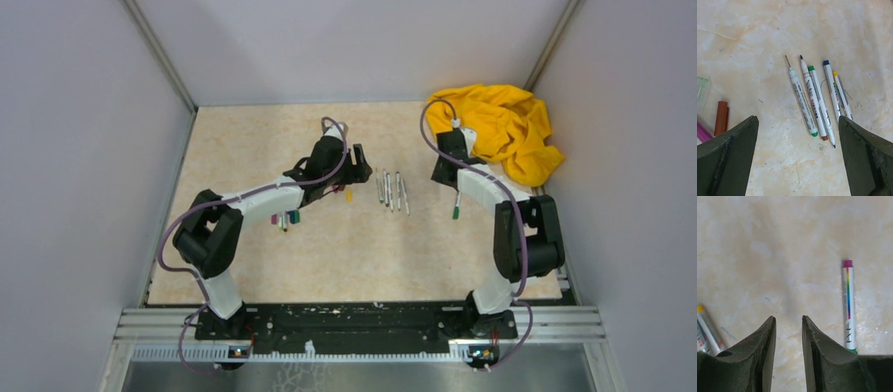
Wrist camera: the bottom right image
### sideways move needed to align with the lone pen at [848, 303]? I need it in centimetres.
Probably 6.4 centimetres right.

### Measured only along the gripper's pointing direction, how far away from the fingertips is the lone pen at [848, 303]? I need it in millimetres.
About 38 millimetres, forward only.

